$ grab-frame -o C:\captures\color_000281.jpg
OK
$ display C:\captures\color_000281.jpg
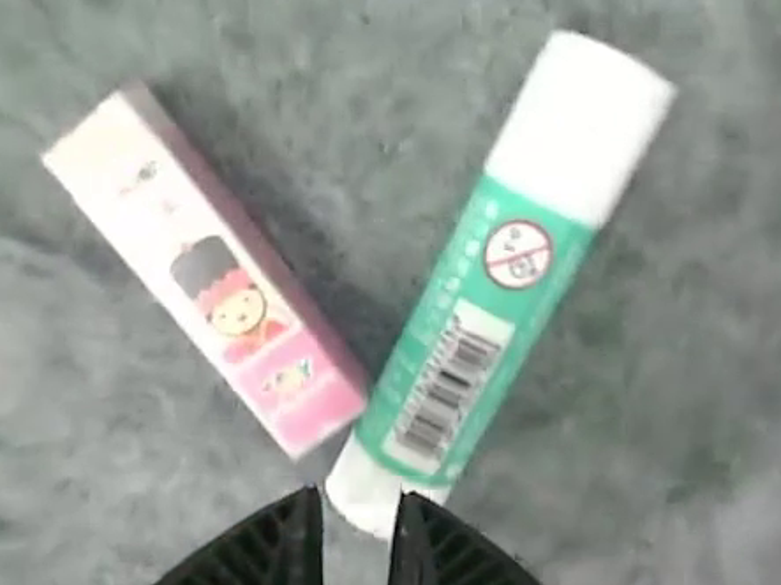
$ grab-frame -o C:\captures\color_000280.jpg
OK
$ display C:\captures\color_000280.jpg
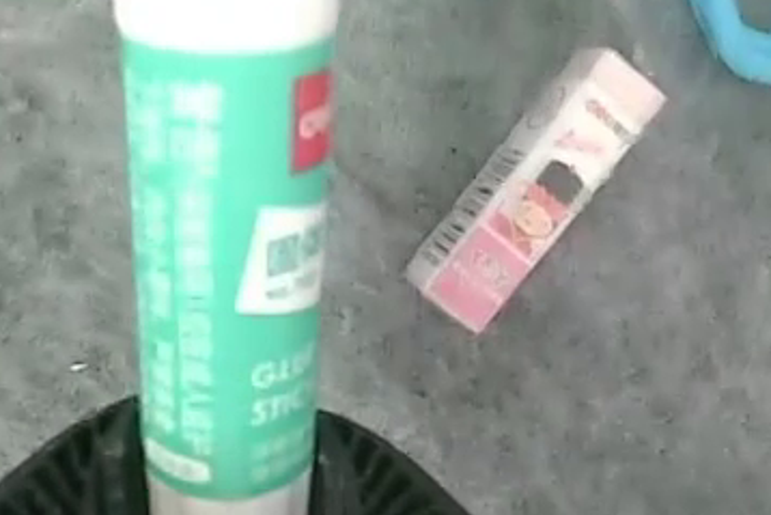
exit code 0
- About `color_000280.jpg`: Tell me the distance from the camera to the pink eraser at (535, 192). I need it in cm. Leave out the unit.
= 18.8
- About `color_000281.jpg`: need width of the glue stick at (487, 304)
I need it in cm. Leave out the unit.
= 1.9
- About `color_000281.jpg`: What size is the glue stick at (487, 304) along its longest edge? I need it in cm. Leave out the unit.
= 8.2
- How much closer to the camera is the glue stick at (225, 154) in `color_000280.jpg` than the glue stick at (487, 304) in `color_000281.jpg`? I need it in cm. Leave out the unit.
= 2.8
